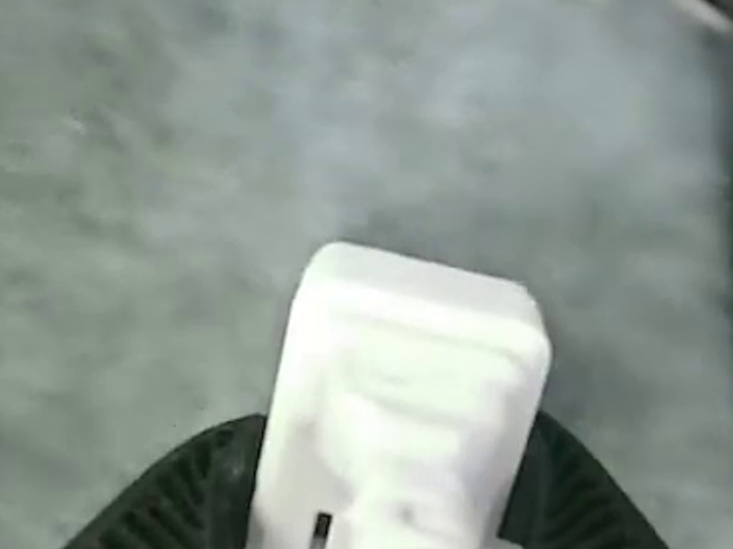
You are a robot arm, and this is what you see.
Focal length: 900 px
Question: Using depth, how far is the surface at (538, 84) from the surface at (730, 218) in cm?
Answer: 3.1

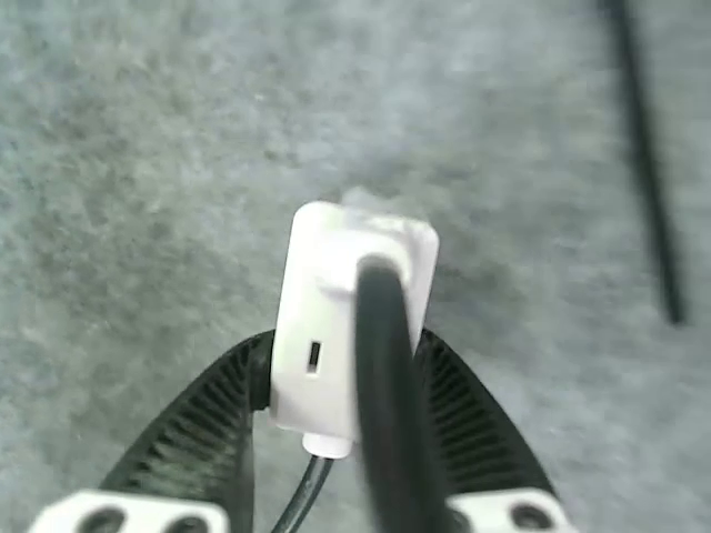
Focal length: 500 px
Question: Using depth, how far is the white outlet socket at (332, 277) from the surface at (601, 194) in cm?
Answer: 7.4

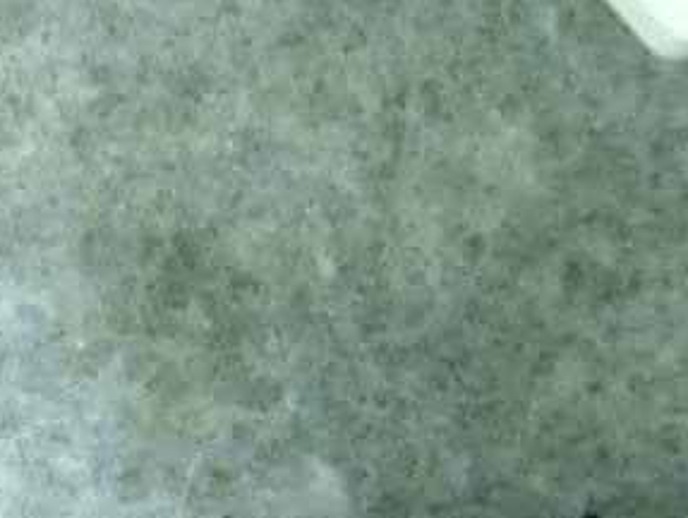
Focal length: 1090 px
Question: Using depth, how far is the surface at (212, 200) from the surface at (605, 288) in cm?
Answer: 4.0

